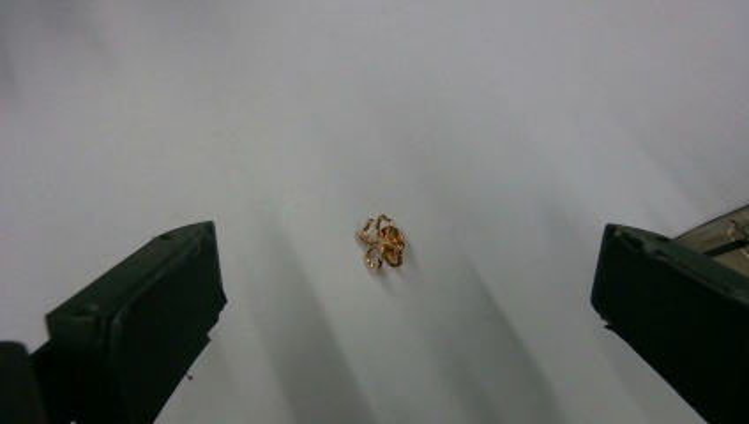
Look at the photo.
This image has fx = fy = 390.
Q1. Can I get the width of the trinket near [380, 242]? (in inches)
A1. 0.5 inches

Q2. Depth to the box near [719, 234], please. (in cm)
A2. 10.6 centimetres

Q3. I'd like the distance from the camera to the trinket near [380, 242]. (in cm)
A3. 12.9 centimetres

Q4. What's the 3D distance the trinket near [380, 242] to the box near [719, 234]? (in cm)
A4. 9.7 centimetres

